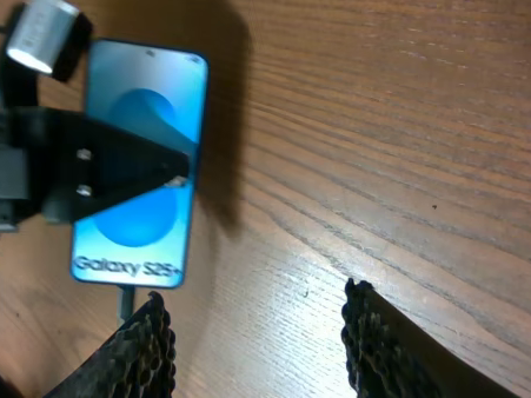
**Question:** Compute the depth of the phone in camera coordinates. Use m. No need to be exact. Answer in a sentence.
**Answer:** The depth is 0.24 m.

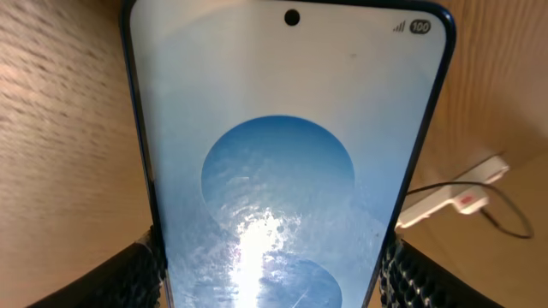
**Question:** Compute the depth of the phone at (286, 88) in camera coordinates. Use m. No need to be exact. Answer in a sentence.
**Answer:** The depth is 0.07 m.

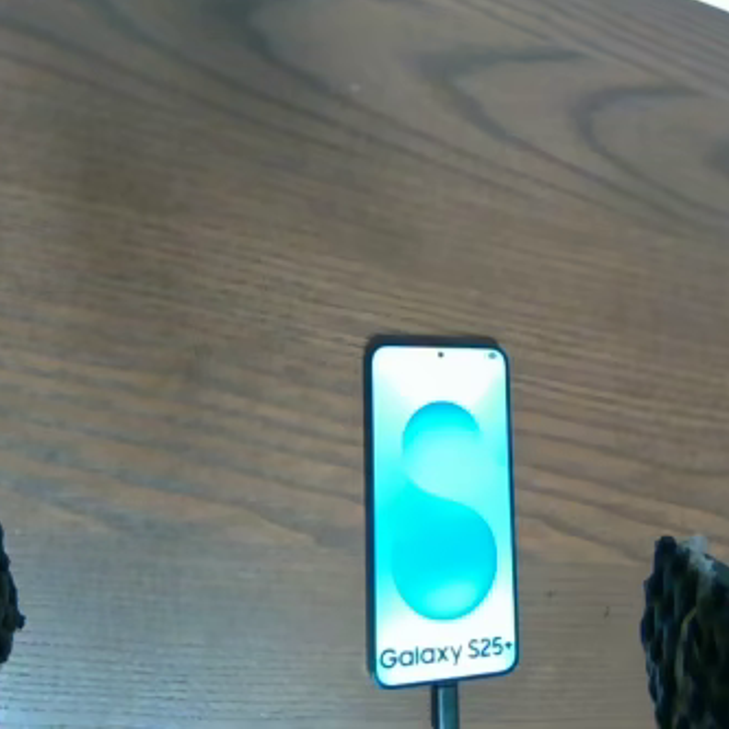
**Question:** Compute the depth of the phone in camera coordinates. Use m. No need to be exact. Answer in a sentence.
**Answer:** The depth is 0.34 m.

